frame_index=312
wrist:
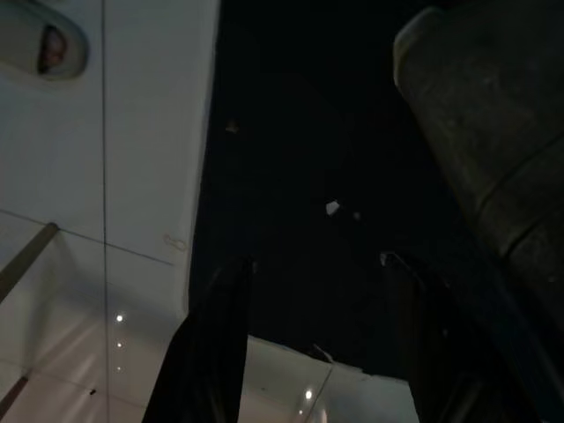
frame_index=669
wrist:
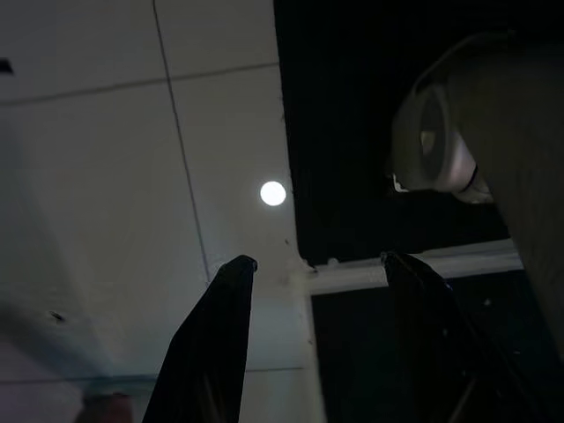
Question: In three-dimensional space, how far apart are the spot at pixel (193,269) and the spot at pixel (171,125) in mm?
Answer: around 284 millimetres

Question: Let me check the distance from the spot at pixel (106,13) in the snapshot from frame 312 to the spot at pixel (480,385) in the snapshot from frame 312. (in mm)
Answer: around 669 millimetres

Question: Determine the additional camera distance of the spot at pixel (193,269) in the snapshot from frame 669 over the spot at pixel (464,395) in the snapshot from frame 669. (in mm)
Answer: around 653 millimetres

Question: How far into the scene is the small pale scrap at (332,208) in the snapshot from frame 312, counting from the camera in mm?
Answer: around 549 millimetres

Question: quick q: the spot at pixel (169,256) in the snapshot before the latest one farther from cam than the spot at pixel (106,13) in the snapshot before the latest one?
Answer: yes

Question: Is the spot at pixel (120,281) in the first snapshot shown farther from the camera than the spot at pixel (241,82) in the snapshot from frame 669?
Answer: yes

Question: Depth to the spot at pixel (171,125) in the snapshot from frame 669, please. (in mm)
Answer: around 633 millimetres

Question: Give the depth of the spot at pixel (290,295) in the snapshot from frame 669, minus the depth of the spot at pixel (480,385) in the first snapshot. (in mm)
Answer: 649 millimetres

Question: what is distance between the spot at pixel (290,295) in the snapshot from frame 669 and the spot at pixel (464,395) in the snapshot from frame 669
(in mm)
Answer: around 662 millimetres

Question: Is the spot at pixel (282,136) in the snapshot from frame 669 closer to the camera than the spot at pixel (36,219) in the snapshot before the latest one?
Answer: yes

